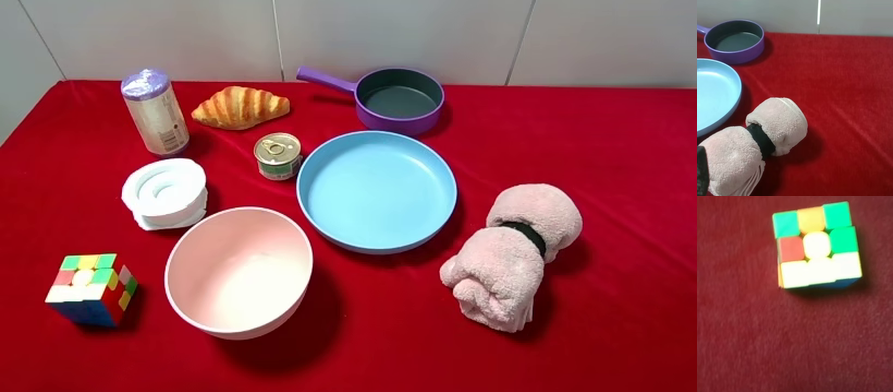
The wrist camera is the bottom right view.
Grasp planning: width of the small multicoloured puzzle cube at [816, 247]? ~5.5 centimetres
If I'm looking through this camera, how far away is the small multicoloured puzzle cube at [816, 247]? ~27.8 centimetres
